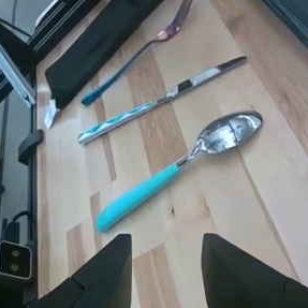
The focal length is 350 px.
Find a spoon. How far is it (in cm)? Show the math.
Pixel: (182, 162)
Endpoints: (100, 214), (258, 113)
Size in pixels = √((258 - 100)² + (214 - 113)²) = 188 px
Physical size ≈ 17.8 cm
Depth = focal length · physical size / size in pixels = 350 · 17.8 / 188 = 33.1 cm
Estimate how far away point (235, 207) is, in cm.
27.8
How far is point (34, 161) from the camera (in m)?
0.523
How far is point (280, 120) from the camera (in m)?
0.282
